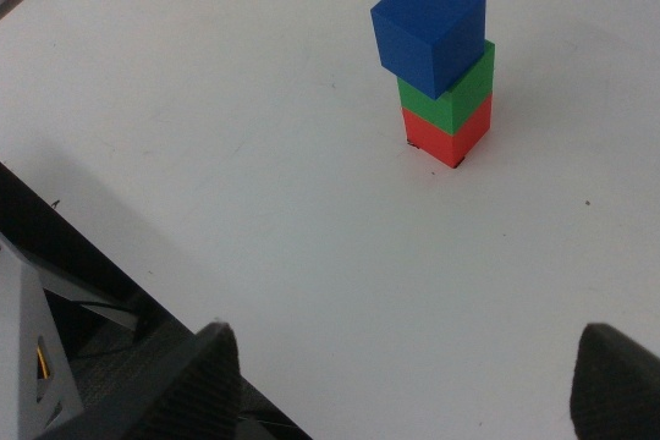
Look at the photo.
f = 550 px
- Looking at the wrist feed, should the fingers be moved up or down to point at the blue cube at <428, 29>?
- up
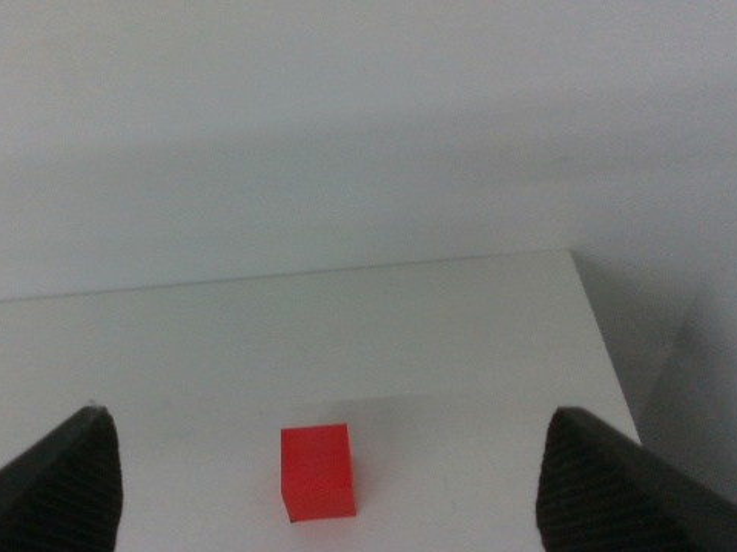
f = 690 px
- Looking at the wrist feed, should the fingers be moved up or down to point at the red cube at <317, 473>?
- down
